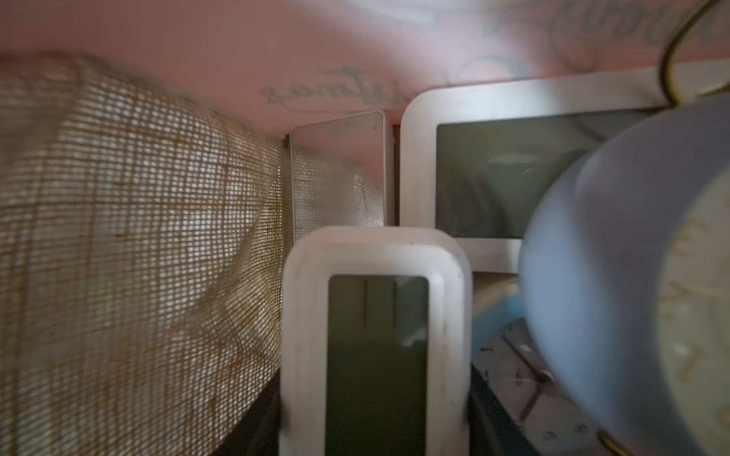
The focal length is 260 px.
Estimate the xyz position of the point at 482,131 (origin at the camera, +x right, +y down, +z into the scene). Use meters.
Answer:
(0.046, -0.034, 0.098)

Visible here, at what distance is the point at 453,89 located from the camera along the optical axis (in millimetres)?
99

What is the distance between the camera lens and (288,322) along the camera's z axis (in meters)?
0.070

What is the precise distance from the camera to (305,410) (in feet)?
0.222

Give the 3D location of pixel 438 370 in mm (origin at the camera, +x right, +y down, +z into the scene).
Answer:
(20, 36, 68)

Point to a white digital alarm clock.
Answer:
(375, 253)

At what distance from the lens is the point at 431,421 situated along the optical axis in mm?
67

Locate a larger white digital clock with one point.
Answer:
[418,178]

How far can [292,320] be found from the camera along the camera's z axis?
0.227 feet

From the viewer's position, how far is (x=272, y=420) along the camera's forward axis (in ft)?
0.231

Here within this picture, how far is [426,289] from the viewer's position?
69 mm

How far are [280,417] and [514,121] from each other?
120 millimetres

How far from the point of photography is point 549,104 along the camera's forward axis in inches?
3.56
